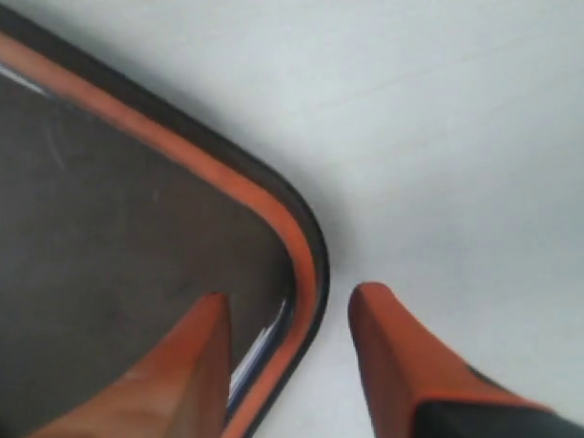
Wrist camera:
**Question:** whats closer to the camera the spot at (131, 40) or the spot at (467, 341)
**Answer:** The spot at (131, 40).

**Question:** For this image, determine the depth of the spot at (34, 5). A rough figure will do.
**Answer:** 11 centimetres.

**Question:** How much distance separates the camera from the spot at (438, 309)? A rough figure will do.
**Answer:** 15 centimetres.

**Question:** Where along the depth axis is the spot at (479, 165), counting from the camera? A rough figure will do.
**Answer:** 14 centimetres.

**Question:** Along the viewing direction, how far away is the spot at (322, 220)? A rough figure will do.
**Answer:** 14 centimetres.

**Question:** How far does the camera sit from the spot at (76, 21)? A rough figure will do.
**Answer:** 12 centimetres.

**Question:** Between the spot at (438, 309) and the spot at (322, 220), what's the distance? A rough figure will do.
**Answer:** 5 centimetres.

